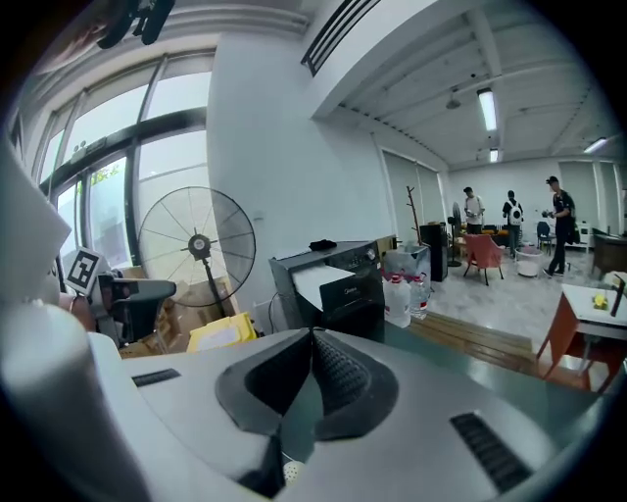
How far is the surface at (311, 266) from me, looking through this camera? Answer in a sentence. Answer: Seen from the camera, the surface at (311, 266) lies at a depth of 0.70m.
If I'm looking through this camera, how far away is the surface at (371, 121)? Answer in a sentence. Answer: The surface at (371, 121) is at a depth of 1.82m.
The surface at (286, 223) closer than 2m to the lens? Yes or no? Answer: yes
Estimate the distance that separates the surface at (286, 223) and the surface at (266, 131). Answer in a sentence. Answer: A straight line from the surface at (286, 223) to the surface at (266, 131) would be 0.98m long.
depth of the surface at (266, 131)
Answer in a sentence. Answer: The distance from the camera to the surface at (266, 131) is 1.21m.
What is the true 3D distance from the surface at (311, 266) to the surface at (400, 226)? Answer in a sentence. Answer: The segment joining the surface at (311, 266) and the surface at (400, 226) has a length of 2.41m.
Work out whether the surface at (400, 226) or the surface at (364, 250) is the more distant one. Answer in a sentence. Answer: Of the two, the surface at (400, 226) and the surface at (364, 250), the farther is the surface at (400, 226).
